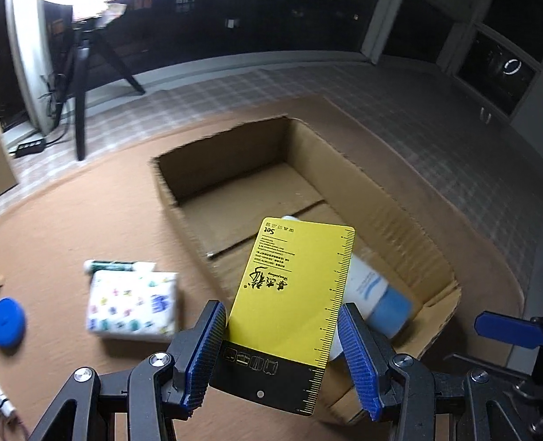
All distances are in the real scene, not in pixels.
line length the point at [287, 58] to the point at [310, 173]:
45 centimetres.
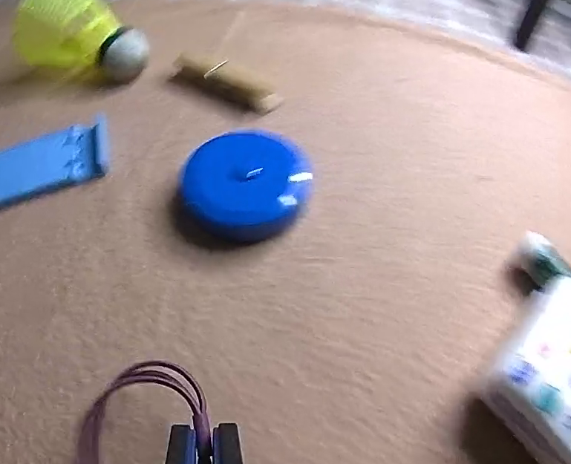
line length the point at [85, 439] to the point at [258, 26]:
24 centimetres.
